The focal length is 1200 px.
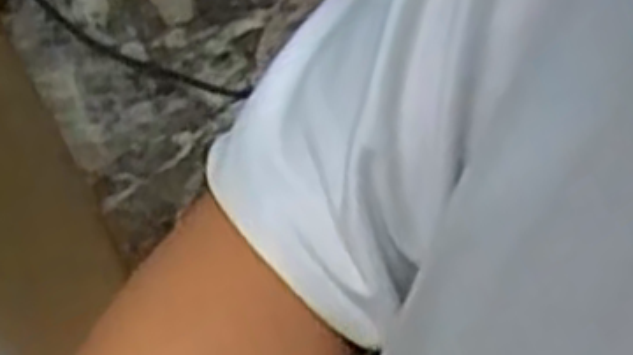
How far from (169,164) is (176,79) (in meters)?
0.064

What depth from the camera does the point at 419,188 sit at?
0.326m

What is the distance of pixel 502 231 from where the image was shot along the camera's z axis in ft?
0.860

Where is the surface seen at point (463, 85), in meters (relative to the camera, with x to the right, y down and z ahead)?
(0.037, -0.023, 0.311)

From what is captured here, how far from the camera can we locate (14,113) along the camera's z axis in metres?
0.492

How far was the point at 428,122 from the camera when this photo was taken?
1.040ft

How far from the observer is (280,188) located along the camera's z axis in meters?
0.352

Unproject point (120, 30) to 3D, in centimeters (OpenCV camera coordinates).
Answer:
(-9.8, -7.3, 59.8)

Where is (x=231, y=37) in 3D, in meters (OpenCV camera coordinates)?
(-0.045, -0.074, 0.635)

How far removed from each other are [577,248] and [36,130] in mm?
297

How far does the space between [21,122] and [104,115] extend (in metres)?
0.153

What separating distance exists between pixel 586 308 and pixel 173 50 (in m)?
0.412

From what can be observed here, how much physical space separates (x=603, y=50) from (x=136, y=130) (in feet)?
1.393

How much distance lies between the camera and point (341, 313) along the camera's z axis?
35.8 cm

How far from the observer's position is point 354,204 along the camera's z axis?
0.333 m

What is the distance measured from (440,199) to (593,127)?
0.079 meters

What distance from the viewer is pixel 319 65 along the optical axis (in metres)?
0.357

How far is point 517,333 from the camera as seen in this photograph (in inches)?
9.90
